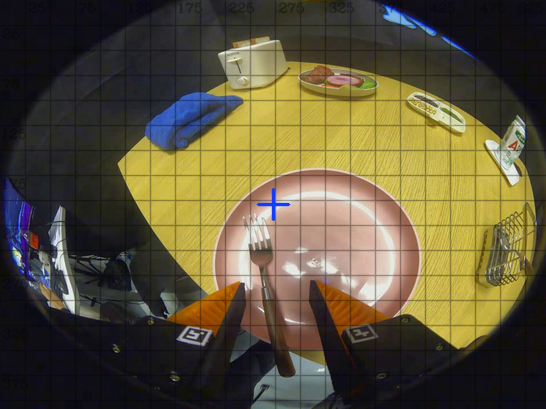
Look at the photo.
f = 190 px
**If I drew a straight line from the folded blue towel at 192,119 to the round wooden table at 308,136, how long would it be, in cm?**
20.5 cm

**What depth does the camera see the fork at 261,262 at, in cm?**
16.4 cm

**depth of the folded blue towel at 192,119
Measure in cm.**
27.6 cm

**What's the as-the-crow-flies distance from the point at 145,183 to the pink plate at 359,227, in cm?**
34.4 cm

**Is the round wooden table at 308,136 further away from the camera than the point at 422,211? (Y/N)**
Y

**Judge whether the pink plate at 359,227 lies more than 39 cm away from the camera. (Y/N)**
N

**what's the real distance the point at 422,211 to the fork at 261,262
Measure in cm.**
18.9 cm

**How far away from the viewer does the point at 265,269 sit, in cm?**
16.1 cm

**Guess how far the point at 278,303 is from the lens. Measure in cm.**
14.7 cm

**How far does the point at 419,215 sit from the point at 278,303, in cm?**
18.4 cm

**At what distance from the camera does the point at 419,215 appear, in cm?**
16.1 cm

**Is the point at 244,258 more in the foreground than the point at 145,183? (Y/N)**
Y

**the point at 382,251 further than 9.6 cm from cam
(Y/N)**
Y

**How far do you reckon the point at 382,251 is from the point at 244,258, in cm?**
13.2 cm

